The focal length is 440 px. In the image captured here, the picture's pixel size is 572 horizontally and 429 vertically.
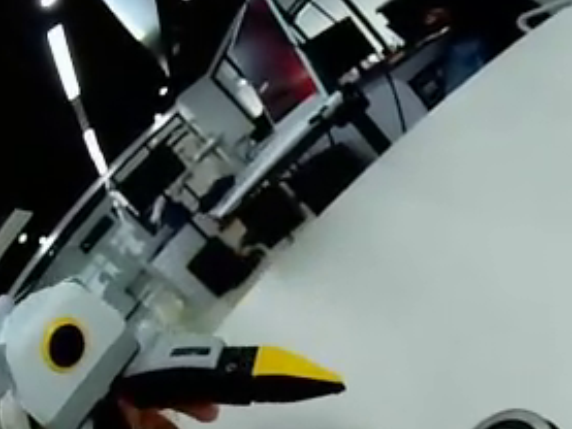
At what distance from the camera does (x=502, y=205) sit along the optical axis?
300 mm

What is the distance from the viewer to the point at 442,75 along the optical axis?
1.941 m

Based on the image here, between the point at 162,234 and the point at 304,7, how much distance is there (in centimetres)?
239.5

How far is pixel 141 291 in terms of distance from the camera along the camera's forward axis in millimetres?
4252

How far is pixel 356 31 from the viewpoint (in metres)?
2.628

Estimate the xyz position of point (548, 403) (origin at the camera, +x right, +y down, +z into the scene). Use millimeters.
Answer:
(107, 74, 143)

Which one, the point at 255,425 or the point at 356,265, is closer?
the point at 255,425

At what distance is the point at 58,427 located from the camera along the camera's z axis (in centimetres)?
19.3

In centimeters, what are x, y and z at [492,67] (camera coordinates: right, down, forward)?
(35.2, -29.4, 71.3)

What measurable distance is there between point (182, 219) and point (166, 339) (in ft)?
11.439

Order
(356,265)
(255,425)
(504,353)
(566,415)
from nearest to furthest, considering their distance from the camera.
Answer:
(566,415), (504,353), (255,425), (356,265)

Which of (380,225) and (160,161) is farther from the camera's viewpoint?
(160,161)

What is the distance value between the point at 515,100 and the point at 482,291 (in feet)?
1.159

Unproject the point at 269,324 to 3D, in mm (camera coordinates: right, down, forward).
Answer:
(-18, 111, 436)

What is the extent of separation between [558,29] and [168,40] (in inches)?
28.22

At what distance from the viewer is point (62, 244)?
4610 mm

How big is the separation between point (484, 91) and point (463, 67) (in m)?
1.484

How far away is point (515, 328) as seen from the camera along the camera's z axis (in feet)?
0.633

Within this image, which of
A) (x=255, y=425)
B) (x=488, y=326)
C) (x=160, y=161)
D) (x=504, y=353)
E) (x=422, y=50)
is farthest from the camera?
(x=160, y=161)

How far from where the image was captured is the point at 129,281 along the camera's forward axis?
14.121 ft

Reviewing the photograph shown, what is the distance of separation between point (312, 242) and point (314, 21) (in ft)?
12.428

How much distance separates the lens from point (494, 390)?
17.1cm

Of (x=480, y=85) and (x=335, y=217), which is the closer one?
(x=335, y=217)
